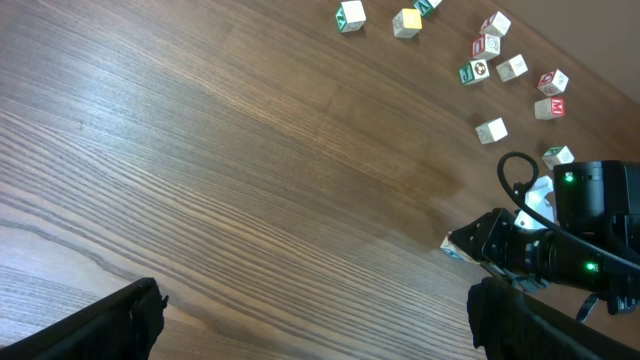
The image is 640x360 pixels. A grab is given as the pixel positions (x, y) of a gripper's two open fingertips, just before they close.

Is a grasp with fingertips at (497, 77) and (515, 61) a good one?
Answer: Yes

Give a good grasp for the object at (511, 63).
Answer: [[494, 58], [520, 78]]

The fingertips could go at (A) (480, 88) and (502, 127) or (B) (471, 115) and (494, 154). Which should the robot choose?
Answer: B

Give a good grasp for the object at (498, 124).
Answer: [[483, 152], [488, 112]]

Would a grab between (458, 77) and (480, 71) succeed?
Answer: Yes

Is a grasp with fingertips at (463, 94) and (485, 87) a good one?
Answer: No

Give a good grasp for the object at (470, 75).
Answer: [[463, 59], [475, 89]]

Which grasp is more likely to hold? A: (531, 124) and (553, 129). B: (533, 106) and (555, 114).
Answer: B

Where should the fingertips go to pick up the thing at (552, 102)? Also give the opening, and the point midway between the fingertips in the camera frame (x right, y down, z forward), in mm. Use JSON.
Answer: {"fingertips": [[543, 97], [546, 124]], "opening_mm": 48, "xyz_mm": [399, -124, 571]}

